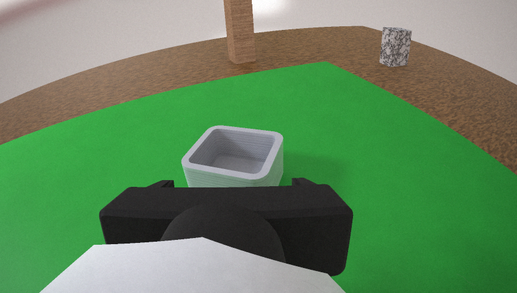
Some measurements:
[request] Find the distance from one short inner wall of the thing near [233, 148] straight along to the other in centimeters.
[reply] 8.0
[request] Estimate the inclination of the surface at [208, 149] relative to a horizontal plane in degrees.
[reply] 90
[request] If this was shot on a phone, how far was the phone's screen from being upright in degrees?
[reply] 35
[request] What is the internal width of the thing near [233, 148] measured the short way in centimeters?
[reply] 7.0
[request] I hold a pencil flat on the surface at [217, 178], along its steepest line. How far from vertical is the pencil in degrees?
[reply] 0
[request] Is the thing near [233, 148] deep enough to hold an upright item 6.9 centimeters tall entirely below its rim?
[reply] No
